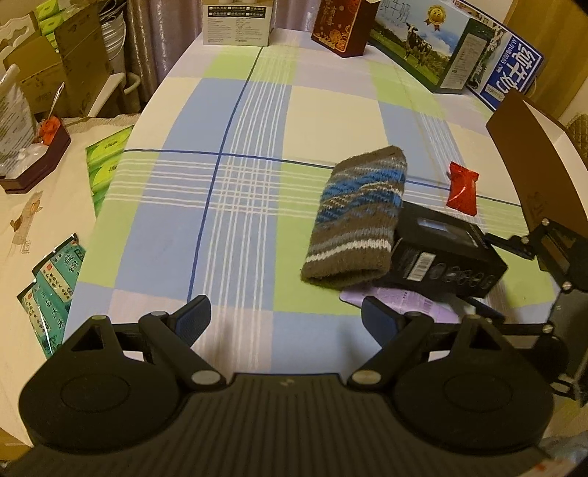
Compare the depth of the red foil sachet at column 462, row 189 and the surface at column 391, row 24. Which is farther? the surface at column 391, row 24
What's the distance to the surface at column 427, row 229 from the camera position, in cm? roughly 20.5cm
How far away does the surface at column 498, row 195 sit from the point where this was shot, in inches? roughly 13.5in
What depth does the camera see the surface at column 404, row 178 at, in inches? roughly 8.8in
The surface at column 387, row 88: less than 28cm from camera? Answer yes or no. no
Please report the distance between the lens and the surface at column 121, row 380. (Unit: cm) roughly 5.1cm
